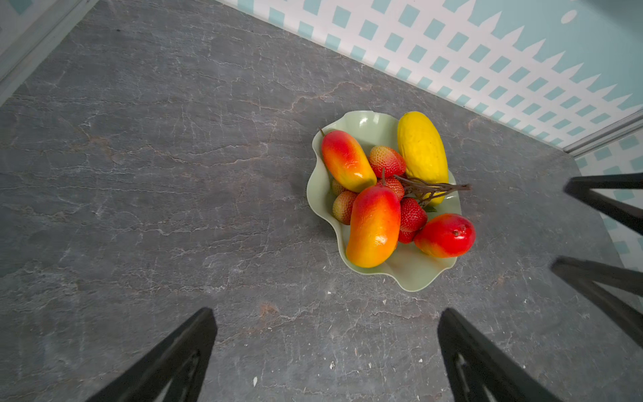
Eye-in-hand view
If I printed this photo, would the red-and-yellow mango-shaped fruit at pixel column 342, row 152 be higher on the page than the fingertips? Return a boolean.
true
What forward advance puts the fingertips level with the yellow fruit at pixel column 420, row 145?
about 22.5 centimetres
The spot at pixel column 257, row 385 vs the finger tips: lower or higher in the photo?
lower
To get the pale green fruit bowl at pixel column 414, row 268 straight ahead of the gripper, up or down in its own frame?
down
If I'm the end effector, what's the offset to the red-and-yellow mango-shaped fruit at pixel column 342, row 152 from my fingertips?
right: 2.3 centimetres, up: 1.2 centimetres, forward: 18.7 centimetres
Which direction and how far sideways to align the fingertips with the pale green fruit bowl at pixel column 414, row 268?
right: 11.0 centimetres
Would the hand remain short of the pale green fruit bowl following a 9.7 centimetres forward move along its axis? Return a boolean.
true
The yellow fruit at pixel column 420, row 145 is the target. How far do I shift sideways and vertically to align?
right: 12.8 centimetres, up: 0.9 centimetres
